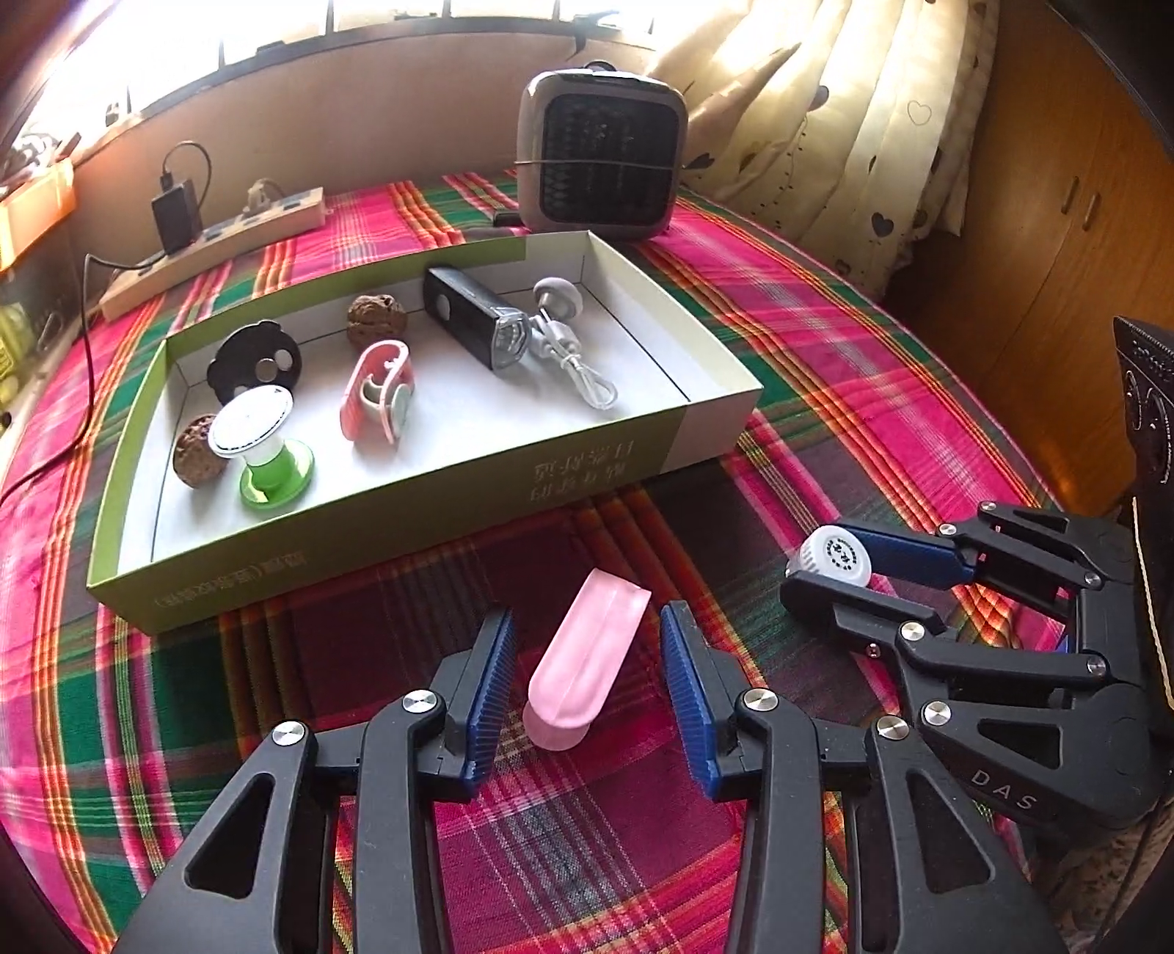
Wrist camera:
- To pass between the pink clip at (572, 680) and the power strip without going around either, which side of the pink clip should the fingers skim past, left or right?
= left
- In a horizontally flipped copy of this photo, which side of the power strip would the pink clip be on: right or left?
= left
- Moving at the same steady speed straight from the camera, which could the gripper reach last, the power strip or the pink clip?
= the power strip
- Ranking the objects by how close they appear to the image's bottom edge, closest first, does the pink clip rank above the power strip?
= yes
